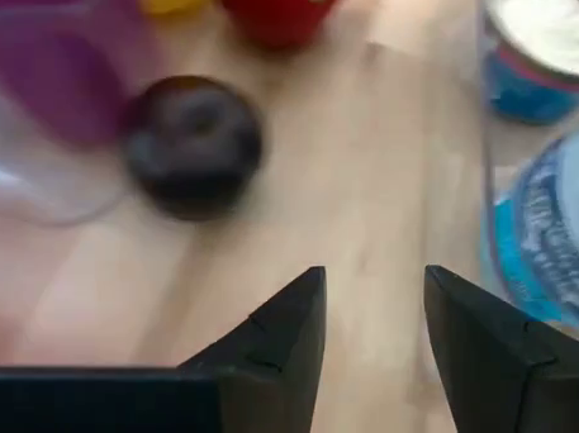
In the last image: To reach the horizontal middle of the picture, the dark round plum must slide right.
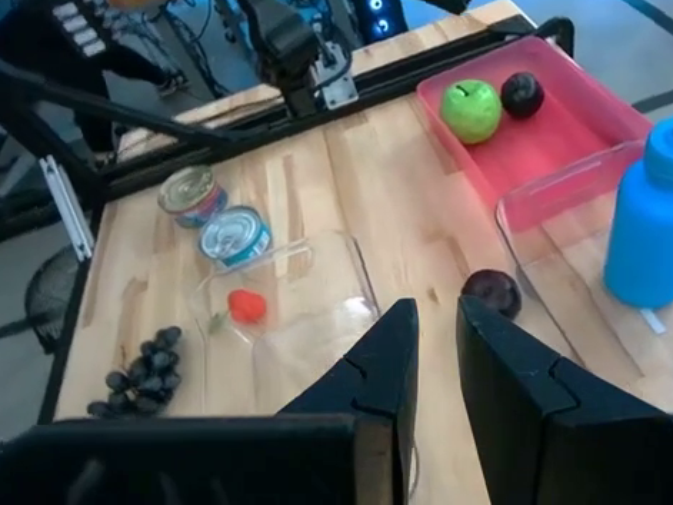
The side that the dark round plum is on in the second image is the right.
